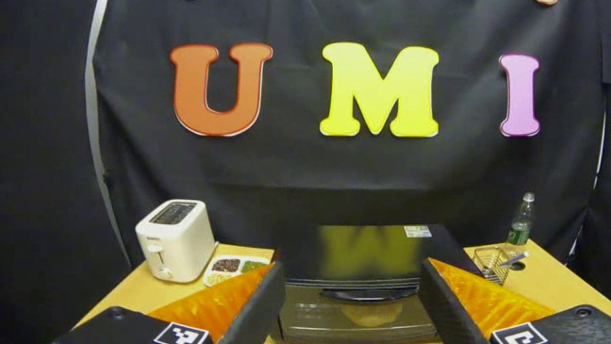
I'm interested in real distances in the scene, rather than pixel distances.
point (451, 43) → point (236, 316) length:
34.8in
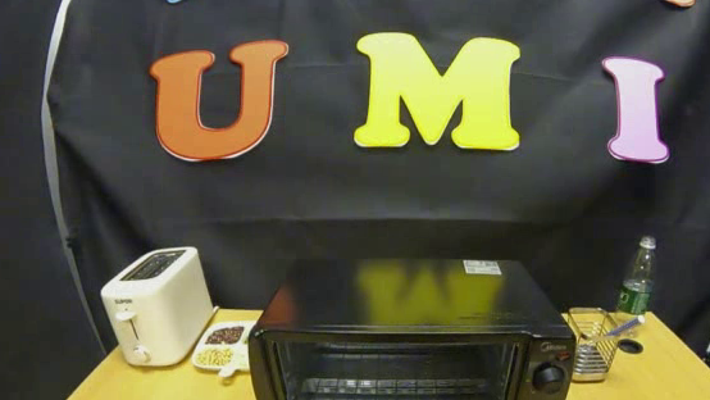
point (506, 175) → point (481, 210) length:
3.9in
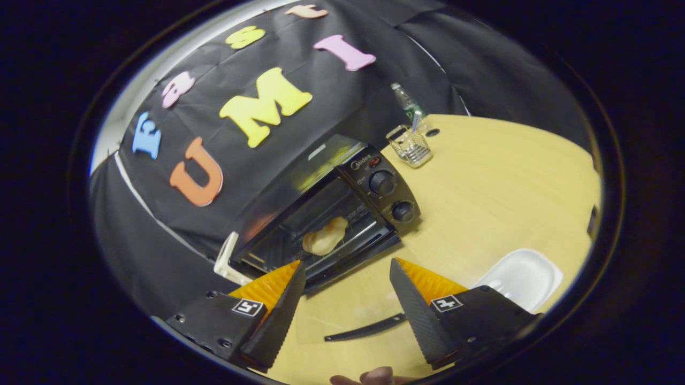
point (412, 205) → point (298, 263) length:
8.2in
